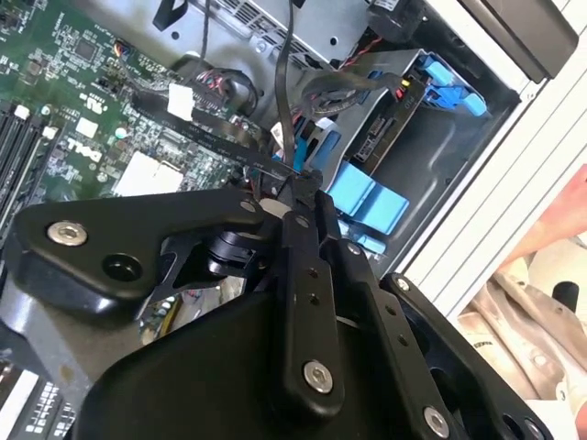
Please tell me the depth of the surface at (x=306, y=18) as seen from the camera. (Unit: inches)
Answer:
The z-distance from the camera to the surface at (x=306, y=18) is 8.9 inches.
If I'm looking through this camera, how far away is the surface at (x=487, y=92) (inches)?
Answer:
Seen from the camera, the surface at (x=487, y=92) lies at a depth of 8.4 inches.
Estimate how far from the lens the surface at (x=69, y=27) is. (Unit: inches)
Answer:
The surface at (x=69, y=27) is at a depth of 10.3 inches.
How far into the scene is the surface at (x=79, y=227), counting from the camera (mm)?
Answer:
In this image, the depth of the surface at (x=79, y=227) is roughly 71 millimetres.
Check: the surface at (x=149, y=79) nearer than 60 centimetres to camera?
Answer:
Yes
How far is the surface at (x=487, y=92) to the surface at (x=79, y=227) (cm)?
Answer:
The distance of the surface at (x=487, y=92) from the surface at (x=79, y=227) is about 22.5 centimetres.
